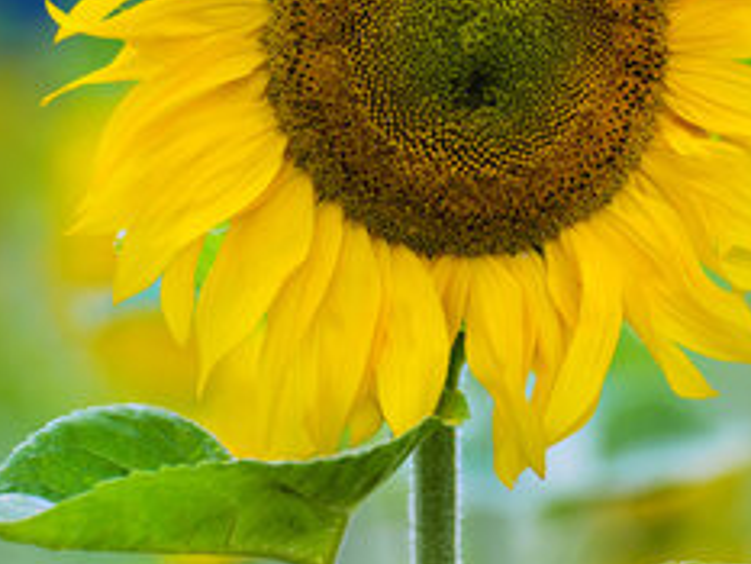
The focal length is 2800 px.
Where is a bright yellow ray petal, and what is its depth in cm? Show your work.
Pixel: (585, 333)
Edge pixels: (565, 436), (597, 240)
Size in pixels = √((597 - 565)² + (436 - 240)²) = 199 px
True size ≈ 5.0 cm
Distance = focal length × true size / size in pixels = 2800 × 5.0 / 199 = 70.4 cm
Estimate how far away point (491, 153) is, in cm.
72.4
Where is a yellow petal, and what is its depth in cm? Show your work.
Pixel: (504, 356)
Edge pixels: (497, 256), (514, 481)
Size in pixels = √((514 - 497)² + (481 - 256)²) = 226 px
True size ≈ 5.7 cm
Distance = focal length × true size / size in pixels = 2800 × 5.7 / 226 = 70.6 cm
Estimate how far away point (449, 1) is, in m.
0.725
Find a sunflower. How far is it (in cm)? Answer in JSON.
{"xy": [456, 56], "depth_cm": 72.4}
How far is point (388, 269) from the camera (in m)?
0.708
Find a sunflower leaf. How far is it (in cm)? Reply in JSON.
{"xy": [172, 491], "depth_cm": 62.6}
